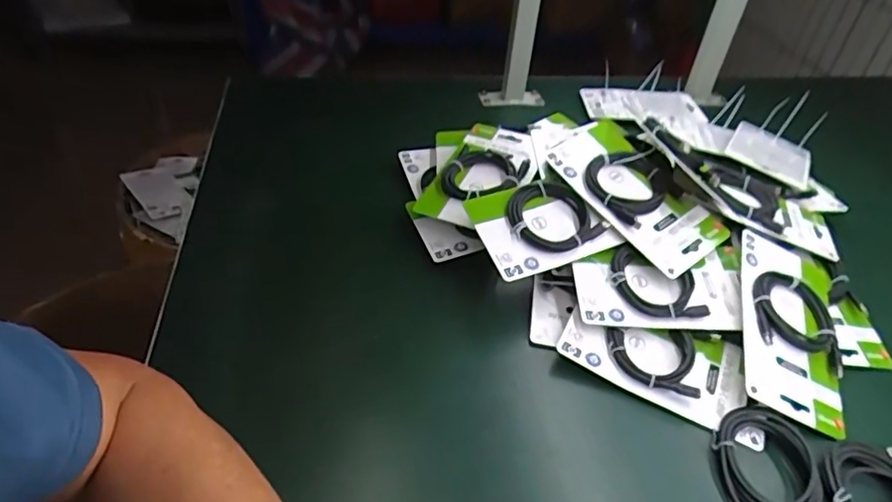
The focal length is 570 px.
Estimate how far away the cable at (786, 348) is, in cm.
51.9
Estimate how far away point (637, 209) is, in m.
0.572
